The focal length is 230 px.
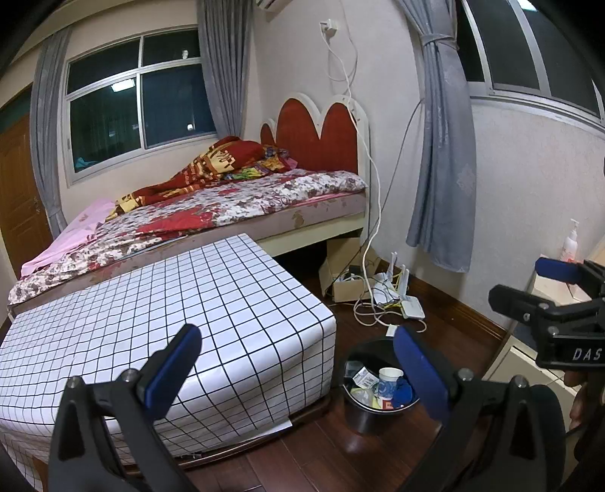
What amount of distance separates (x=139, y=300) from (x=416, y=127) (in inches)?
47.24

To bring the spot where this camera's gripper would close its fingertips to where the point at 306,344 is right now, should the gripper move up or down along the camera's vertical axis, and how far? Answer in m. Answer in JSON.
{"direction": "down", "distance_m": 0.114}

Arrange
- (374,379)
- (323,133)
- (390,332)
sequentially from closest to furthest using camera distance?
(374,379), (390,332), (323,133)

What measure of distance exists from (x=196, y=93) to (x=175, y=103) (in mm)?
228

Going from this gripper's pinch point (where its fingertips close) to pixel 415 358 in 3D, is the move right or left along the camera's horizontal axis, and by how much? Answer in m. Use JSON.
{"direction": "right", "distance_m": 0.051}

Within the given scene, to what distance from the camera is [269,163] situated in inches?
62.08

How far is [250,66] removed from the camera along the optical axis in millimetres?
1757

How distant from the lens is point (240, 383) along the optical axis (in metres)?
0.328

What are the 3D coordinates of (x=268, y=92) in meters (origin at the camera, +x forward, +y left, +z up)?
(1.767, 0.252, 1.557)

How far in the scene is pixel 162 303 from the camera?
18.98 inches

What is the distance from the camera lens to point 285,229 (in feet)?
3.213

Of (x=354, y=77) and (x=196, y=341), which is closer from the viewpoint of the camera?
(x=196, y=341)

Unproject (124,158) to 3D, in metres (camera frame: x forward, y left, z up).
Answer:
(1.573, 1.591, 0.928)

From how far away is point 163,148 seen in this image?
5.698ft

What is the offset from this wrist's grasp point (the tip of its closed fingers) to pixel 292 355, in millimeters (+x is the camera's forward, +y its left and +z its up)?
(239, 5, -131)

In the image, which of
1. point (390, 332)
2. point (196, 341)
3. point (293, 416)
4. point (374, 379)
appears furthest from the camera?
point (390, 332)

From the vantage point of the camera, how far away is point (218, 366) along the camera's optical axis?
1.062 ft

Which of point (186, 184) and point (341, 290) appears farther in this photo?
point (186, 184)

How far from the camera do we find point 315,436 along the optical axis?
532mm

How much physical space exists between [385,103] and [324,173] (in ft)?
1.611

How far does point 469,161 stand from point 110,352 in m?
1.091

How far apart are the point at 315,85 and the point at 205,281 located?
56.54 inches

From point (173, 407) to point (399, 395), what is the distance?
56.3cm

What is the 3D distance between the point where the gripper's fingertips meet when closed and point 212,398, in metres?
0.294

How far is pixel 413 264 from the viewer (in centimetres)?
107.2

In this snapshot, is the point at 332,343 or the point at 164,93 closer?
the point at 332,343

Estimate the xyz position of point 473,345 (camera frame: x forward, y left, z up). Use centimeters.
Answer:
(71.2, -75.4, -36.9)
